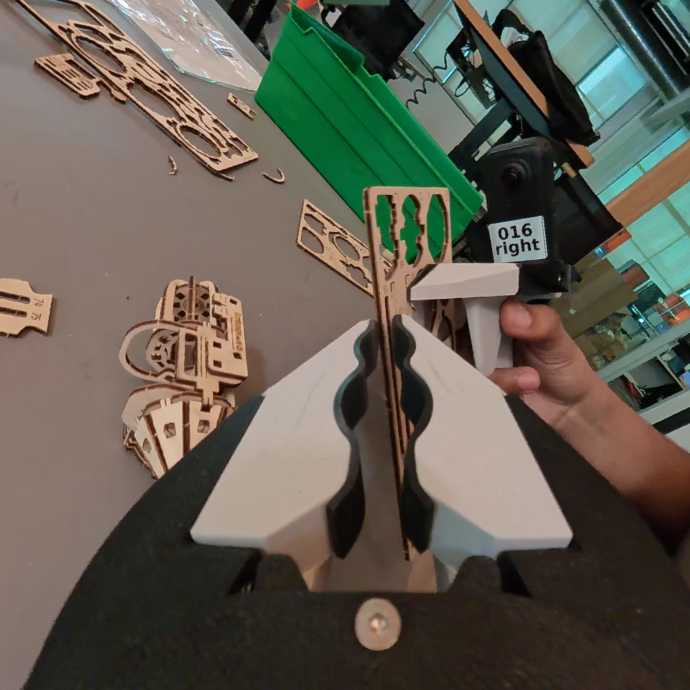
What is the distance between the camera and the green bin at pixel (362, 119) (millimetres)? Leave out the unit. 433
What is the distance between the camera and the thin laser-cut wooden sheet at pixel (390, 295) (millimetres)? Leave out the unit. 150
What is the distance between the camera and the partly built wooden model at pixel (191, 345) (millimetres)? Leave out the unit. 160
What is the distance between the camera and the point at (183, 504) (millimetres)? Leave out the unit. 72
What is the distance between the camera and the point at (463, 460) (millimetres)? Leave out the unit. 75
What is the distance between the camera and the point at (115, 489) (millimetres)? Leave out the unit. 152
